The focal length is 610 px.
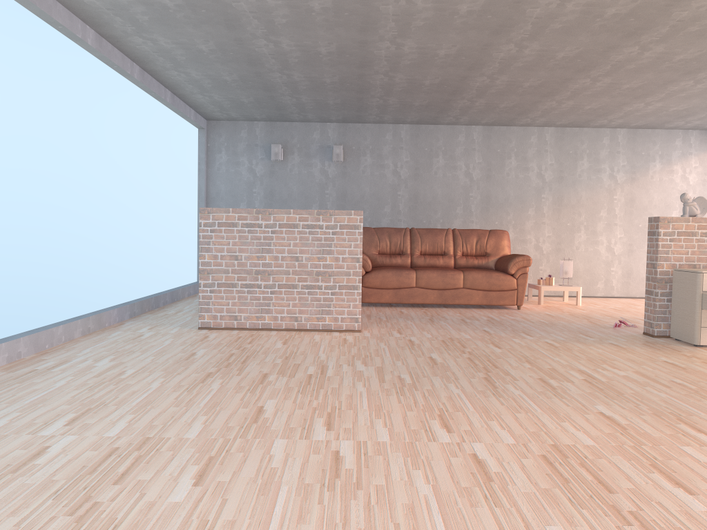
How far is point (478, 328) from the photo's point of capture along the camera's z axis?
18.6 feet

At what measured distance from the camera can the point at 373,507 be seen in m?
1.89

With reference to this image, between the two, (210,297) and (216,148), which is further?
(216,148)

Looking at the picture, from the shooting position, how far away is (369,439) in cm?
252

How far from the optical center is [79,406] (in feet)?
9.59

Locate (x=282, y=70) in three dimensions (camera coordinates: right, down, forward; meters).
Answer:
(-0.70, -1.94, 6.07)

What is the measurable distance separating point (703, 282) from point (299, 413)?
12.0 ft

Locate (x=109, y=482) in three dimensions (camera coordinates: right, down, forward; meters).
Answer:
(-0.81, 0.73, 2.04)

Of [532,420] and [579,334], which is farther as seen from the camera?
[579,334]

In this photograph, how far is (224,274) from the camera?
5304 mm

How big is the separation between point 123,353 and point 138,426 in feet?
5.56

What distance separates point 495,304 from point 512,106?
96.8 inches

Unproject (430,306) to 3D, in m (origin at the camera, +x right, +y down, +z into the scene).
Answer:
(0.93, 0.51, 7.41)

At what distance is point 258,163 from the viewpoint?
350 inches

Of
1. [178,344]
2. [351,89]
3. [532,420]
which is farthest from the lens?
[351,89]

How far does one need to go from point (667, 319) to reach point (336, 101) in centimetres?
439

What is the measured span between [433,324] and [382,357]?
1.73 m

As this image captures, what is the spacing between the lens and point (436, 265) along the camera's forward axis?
307 inches

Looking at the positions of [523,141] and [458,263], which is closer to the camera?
[458,263]

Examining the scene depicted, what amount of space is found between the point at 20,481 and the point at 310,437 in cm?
105

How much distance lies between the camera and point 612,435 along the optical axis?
2629 millimetres

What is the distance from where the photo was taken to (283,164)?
29.2ft

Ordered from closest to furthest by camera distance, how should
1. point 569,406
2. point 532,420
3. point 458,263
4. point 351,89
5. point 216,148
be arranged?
1. point 532,420
2. point 569,406
3. point 351,89
4. point 458,263
5. point 216,148
